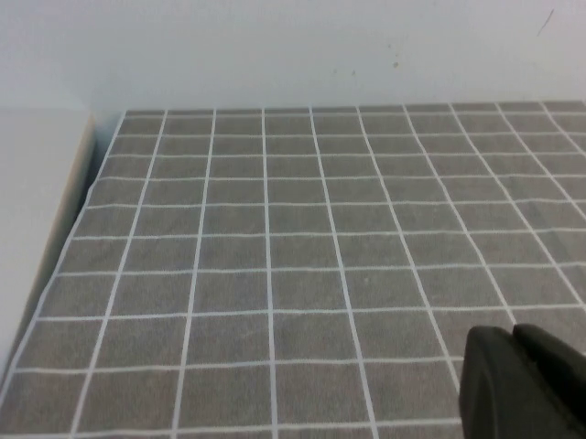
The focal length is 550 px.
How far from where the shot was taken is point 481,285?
0.367 metres

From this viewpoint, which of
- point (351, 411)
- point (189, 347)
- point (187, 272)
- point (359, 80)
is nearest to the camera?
point (351, 411)

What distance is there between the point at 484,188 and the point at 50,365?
354mm

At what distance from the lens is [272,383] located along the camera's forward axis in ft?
0.981

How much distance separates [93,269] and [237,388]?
139 millimetres

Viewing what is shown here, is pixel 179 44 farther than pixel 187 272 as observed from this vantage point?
Yes

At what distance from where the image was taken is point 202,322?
0.334 meters

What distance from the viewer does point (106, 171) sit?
471mm

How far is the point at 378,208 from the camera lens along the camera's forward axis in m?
0.439

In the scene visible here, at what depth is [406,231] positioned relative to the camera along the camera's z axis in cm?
41.5

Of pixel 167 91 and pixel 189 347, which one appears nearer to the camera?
pixel 189 347

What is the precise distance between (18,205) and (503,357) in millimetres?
412

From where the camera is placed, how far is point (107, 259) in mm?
379

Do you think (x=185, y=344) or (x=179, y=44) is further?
(x=179, y=44)

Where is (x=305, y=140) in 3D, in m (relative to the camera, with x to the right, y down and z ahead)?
(0.015, -0.083, 0.530)

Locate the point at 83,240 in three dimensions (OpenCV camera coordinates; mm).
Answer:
(-146, 10, 394)

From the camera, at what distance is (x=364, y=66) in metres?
0.571

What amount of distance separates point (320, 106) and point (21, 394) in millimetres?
410

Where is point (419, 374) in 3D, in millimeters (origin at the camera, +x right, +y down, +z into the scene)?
(72, 82, 306)

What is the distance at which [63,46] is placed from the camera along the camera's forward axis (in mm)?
521

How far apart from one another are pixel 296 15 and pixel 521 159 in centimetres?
25.0

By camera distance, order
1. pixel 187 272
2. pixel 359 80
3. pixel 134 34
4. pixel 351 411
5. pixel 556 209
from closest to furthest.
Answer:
pixel 351 411, pixel 187 272, pixel 556 209, pixel 134 34, pixel 359 80

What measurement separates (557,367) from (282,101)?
52.0cm
